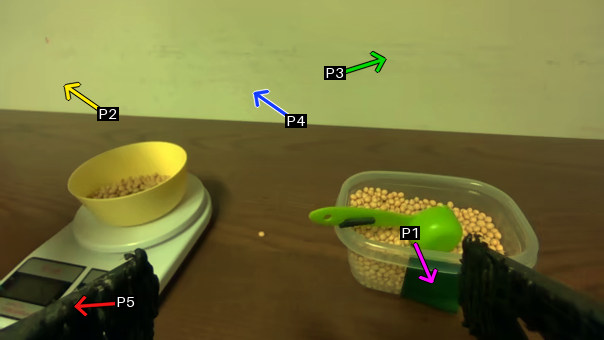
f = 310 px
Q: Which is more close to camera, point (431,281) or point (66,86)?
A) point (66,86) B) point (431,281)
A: B) point (431,281)
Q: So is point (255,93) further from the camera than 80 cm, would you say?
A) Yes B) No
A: B) No
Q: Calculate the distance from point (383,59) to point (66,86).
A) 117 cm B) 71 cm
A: B) 71 cm
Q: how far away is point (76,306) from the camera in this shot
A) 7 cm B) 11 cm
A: A) 7 cm
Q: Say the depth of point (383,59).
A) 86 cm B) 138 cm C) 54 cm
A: C) 54 cm
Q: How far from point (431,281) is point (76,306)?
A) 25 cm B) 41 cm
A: A) 25 cm
